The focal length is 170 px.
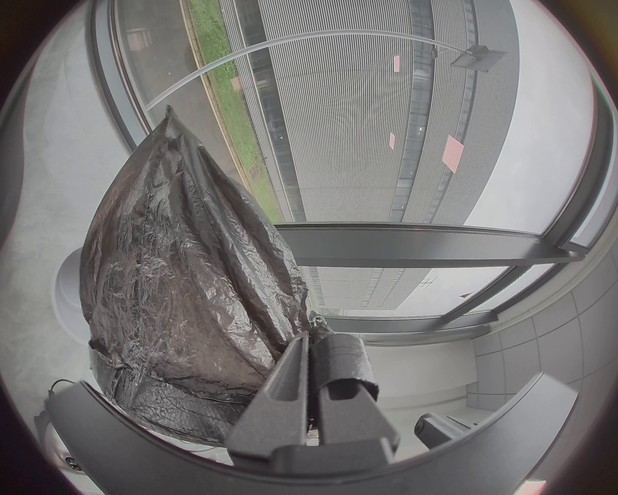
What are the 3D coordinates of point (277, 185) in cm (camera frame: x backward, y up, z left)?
(-59.7, 23.6, 11.9)

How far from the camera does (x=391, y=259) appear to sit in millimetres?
568

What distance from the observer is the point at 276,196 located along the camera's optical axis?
0.622 meters

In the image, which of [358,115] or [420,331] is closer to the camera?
[358,115]

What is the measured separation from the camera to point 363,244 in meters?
0.616

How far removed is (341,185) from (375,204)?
0.178m

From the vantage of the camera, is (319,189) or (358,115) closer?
(358,115)

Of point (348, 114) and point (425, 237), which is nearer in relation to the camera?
point (348, 114)

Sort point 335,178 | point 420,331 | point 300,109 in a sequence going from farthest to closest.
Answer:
point 420,331 > point 335,178 > point 300,109

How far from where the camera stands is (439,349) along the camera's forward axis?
5.725ft

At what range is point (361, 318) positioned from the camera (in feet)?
5.777

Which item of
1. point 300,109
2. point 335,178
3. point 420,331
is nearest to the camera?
point 300,109

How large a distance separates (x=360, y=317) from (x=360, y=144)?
1.741 m

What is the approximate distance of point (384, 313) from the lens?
163.4 centimetres

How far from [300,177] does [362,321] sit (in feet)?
5.628

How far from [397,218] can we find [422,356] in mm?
2220

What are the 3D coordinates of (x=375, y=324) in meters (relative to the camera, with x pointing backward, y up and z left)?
(-1.705, -0.860, -0.747)

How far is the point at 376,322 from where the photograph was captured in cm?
171.2

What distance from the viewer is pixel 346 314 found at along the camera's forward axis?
1.743 metres

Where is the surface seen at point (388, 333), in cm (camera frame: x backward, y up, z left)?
(-165.1, -95.5, -88.9)

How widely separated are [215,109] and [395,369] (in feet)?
9.006

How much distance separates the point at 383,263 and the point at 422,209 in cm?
42.2

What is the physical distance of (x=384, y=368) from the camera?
5.626 ft
